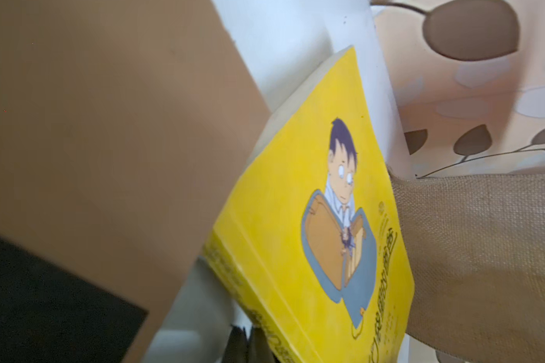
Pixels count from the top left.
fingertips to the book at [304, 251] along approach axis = 2.2 centimeters.
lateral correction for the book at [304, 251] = Right.
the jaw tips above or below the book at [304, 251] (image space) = Below.
